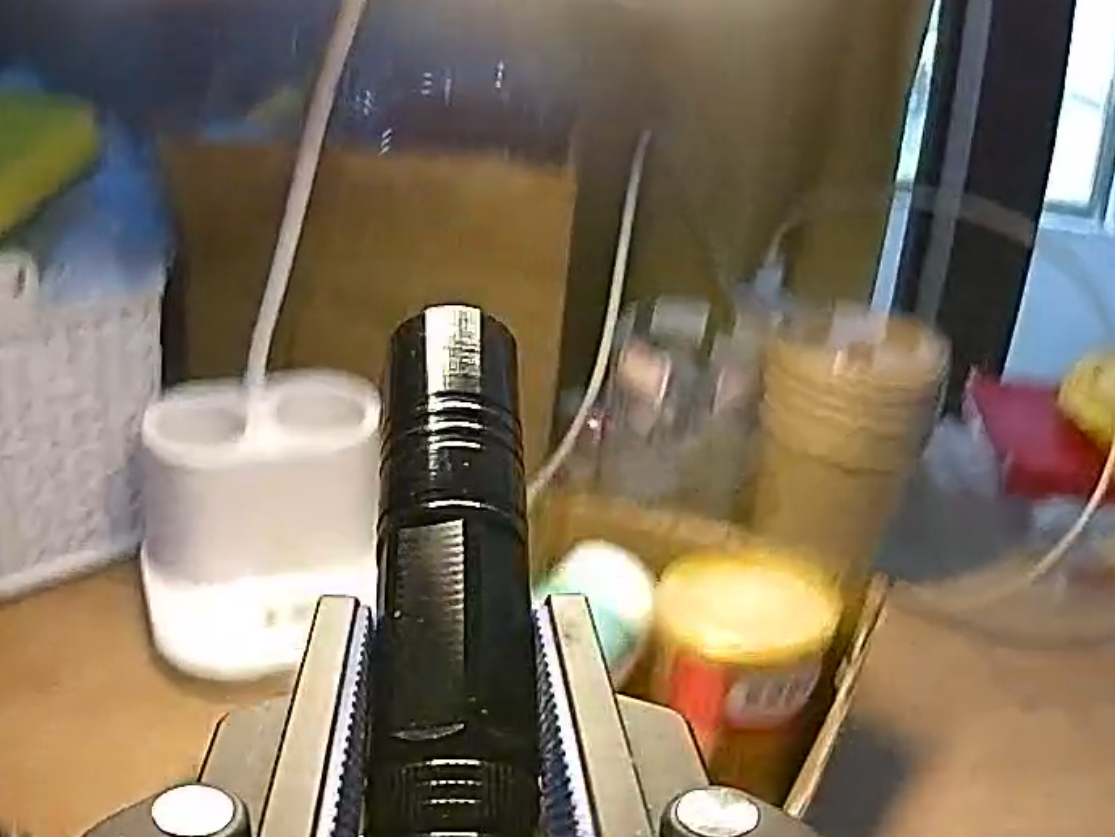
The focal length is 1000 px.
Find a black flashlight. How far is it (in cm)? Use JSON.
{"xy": [448, 773], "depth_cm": 10.2}
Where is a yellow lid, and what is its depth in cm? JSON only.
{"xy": [726, 605], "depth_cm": 28.3}
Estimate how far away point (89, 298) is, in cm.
34.9
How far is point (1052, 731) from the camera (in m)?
0.311
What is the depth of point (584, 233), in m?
0.415
